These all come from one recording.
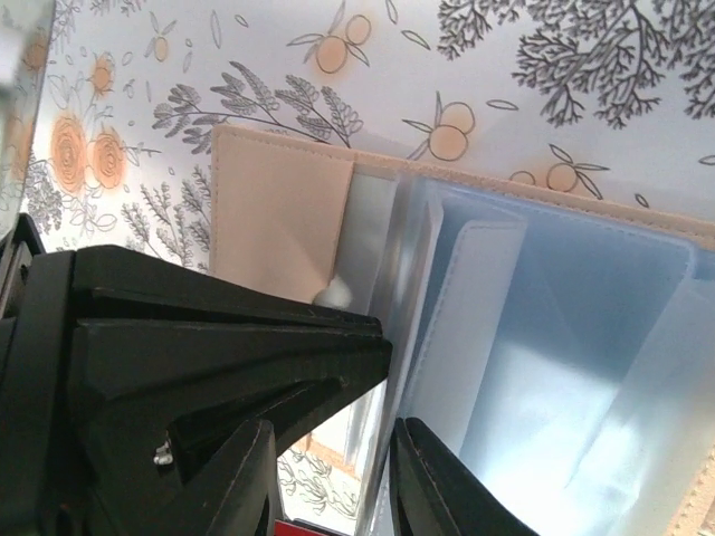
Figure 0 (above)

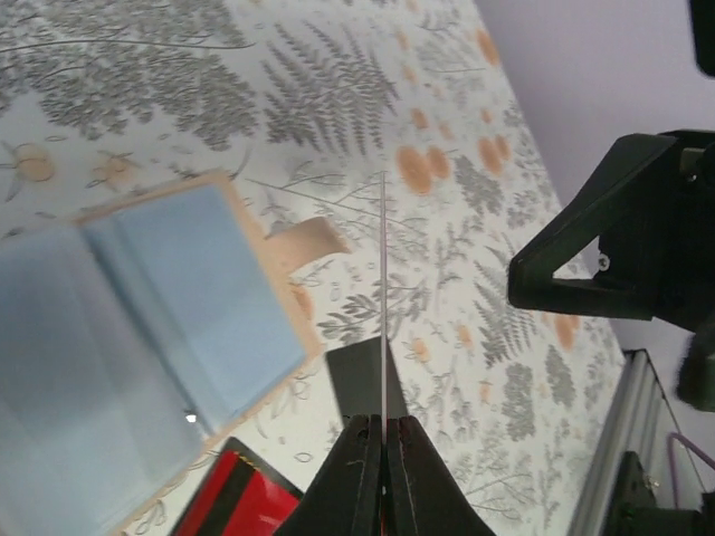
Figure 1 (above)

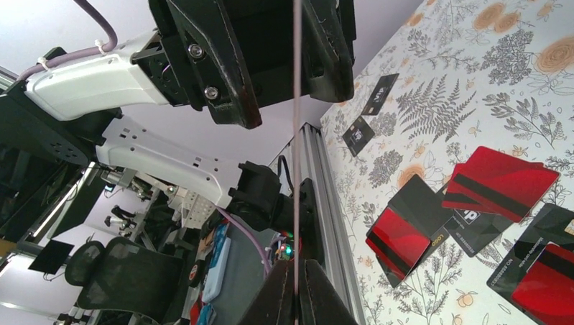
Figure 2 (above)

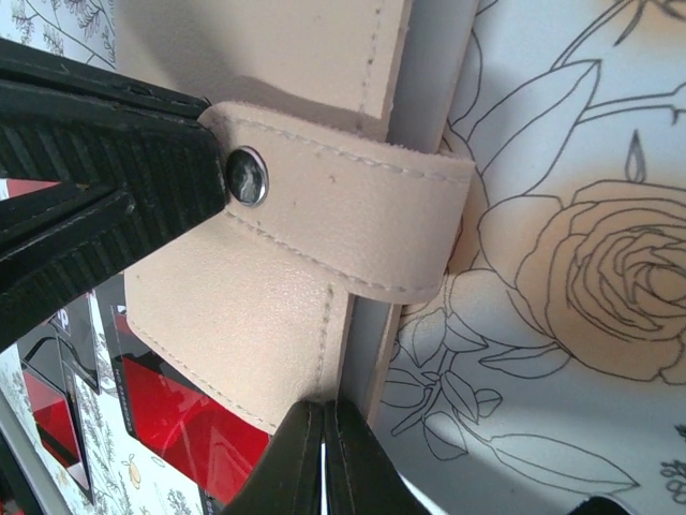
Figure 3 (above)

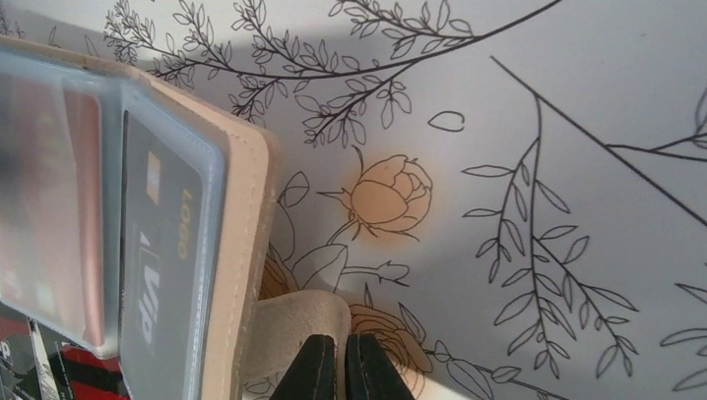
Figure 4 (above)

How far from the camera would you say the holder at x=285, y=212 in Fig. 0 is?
Estimated at 6.3 inches.
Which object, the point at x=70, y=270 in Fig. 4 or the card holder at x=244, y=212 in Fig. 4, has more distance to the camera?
Probably the point at x=70, y=270 in Fig. 4.
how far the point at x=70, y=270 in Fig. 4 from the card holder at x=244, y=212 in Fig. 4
Around 3.8 inches.
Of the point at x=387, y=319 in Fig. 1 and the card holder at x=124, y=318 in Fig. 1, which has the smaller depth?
Closer: the card holder at x=124, y=318 in Fig. 1
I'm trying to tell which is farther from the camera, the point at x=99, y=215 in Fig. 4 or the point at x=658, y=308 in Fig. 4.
The point at x=99, y=215 in Fig. 4 is deeper.
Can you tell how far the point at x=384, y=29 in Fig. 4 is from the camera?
3.3 inches or so.
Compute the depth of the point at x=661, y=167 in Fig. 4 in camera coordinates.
2.7 inches, roughly.
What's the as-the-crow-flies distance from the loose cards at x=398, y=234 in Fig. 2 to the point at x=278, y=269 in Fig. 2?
My estimate is 12.4 inches.
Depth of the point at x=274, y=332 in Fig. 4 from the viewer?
4.2 inches, roughly.
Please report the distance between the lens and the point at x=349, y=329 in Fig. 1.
10.8 inches from the camera.
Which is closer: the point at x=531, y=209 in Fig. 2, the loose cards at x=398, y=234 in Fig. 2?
Closer: the point at x=531, y=209 in Fig. 2
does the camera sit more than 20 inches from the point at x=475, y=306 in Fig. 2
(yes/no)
no
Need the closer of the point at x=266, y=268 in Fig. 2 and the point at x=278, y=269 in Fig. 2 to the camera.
It looks like the point at x=278, y=269 in Fig. 2 is nearer.
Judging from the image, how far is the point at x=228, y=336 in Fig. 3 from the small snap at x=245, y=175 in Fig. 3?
Around 1.5 inches.
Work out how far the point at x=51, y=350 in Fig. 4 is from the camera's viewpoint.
Estimated at 7.5 inches.
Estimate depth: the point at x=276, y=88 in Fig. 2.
Depth: 6.8 inches.
